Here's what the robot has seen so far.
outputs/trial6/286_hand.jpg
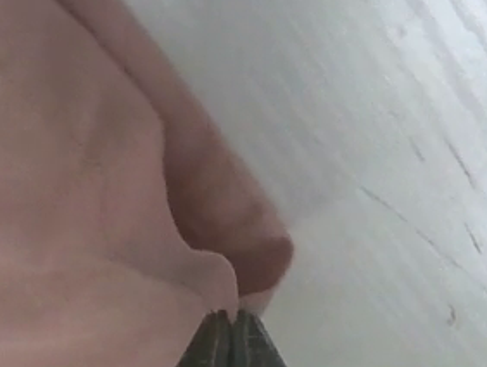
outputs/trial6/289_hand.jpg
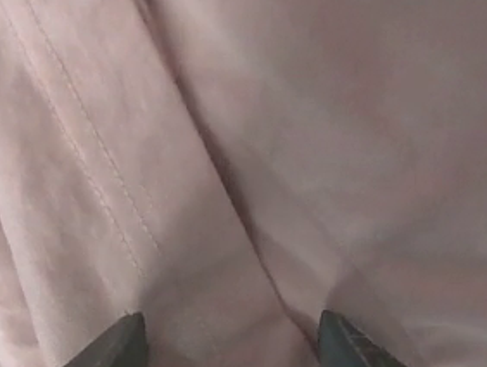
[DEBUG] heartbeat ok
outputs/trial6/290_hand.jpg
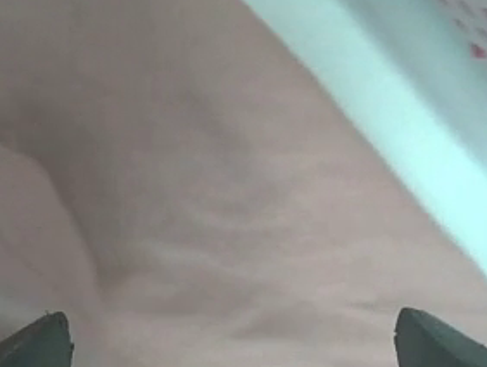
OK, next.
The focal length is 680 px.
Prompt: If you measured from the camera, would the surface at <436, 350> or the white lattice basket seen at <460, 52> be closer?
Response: the surface at <436, 350>

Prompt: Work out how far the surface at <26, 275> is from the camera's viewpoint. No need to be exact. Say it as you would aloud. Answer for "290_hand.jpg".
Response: seven inches

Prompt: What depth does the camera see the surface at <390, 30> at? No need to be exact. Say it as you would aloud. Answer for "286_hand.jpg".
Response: six inches

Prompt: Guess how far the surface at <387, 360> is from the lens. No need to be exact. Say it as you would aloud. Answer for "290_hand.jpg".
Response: ten inches

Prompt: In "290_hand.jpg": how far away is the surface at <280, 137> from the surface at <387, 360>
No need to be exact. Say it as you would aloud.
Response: four inches

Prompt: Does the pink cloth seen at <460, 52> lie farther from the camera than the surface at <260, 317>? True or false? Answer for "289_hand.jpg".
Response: false

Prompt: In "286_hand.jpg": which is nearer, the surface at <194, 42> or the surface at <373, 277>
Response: the surface at <194, 42>

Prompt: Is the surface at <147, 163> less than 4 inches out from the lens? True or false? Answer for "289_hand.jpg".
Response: false

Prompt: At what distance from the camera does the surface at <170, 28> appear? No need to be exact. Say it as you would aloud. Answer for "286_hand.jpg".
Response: six inches

